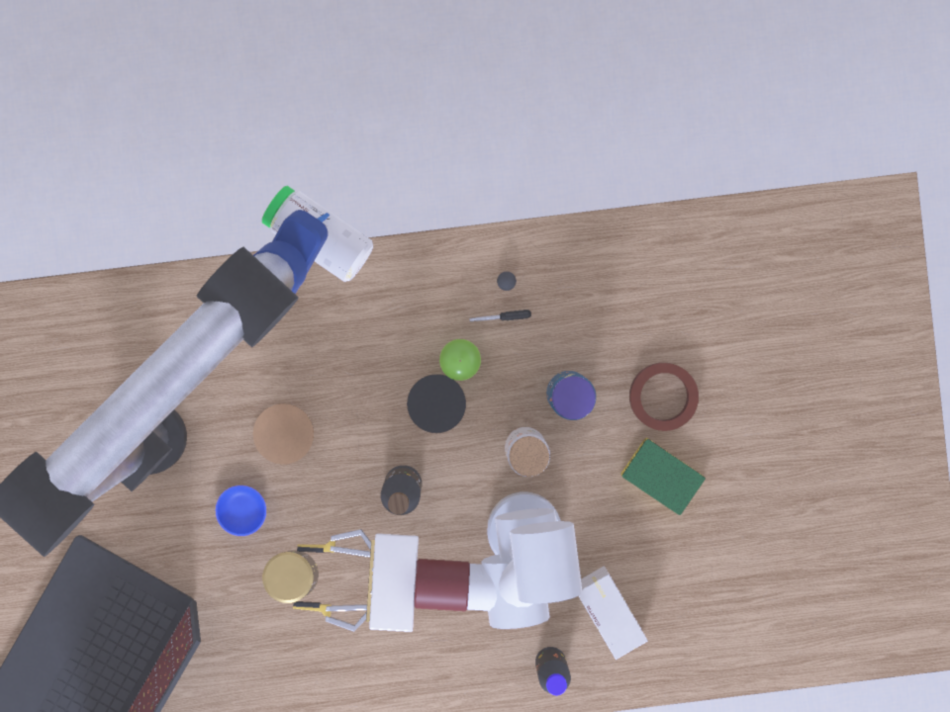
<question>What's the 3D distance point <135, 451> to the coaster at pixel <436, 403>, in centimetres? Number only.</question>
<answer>50</answer>
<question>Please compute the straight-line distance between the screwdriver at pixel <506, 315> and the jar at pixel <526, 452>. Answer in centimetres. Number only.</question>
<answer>24</answer>
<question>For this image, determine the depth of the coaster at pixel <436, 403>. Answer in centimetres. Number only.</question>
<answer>253</answer>
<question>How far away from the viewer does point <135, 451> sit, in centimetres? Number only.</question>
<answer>226</answer>
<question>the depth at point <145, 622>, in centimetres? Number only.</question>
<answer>253</answer>
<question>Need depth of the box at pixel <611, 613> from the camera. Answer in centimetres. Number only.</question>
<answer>248</answer>
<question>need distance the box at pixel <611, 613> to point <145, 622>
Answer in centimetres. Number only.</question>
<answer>73</answer>
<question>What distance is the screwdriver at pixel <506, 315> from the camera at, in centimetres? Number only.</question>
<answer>251</answer>
